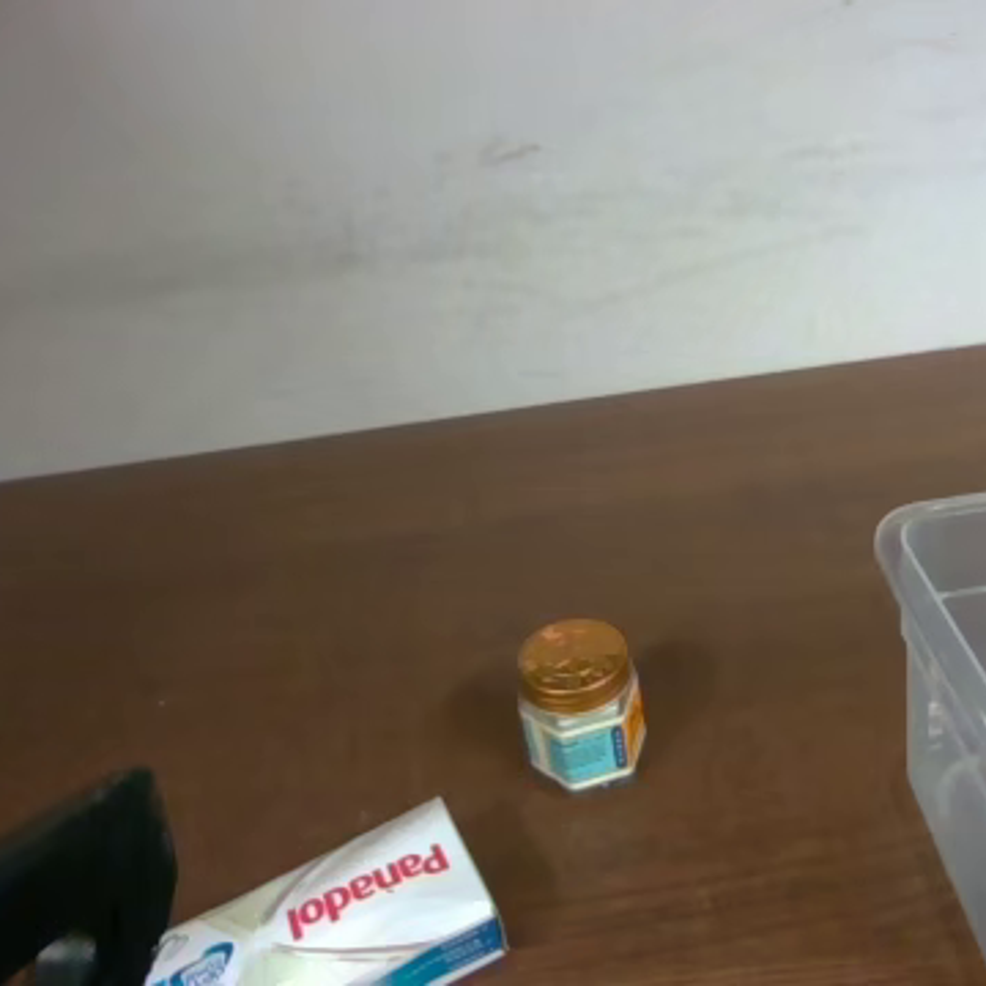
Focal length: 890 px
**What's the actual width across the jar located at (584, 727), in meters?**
About 0.042 m

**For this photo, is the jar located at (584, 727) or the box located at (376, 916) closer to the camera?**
The box

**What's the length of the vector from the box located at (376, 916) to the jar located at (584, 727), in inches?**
About 3.5 in

